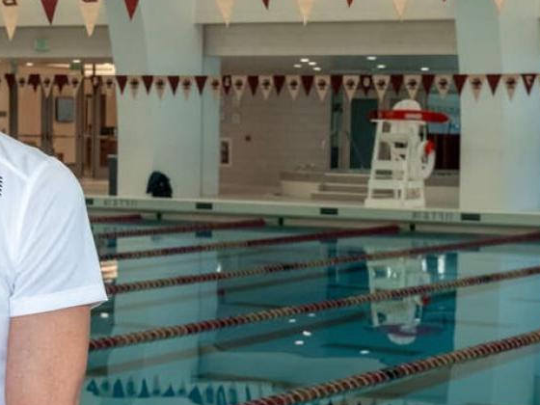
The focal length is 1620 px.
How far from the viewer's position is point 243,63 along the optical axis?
79.9 ft

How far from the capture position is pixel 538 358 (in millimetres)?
8014

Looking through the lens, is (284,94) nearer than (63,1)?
No

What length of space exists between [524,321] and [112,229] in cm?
768

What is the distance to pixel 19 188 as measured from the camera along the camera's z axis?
2039mm

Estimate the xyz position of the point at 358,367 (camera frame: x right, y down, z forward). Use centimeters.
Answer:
(41, 77, 751)

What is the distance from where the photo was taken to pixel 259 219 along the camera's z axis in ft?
60.9

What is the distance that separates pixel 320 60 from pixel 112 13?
144 inches

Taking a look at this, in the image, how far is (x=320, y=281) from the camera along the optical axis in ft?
37.8

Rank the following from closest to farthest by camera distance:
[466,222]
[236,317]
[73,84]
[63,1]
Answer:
[236,317] < [466,222] < [63,1] < [73,84]

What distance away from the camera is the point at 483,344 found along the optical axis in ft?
26.9

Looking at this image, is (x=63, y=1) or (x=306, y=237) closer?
(x=306, y=237)

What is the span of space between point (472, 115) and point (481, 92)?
0.35 meters

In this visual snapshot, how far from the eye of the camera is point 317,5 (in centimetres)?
2182

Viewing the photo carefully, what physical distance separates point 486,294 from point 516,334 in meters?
2.03

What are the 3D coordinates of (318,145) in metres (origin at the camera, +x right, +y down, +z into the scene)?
(0.87, -1.02, 29.05)

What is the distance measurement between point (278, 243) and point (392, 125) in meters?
6.85

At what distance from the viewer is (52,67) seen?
2970 cm

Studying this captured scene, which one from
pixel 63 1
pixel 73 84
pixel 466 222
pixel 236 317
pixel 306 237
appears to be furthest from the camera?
pixel 73 84

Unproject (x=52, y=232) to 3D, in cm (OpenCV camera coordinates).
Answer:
(-27, 4, 202)

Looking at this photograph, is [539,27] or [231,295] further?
[539,27]

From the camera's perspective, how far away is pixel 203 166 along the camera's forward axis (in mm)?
23150

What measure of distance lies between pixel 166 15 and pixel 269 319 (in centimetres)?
1298
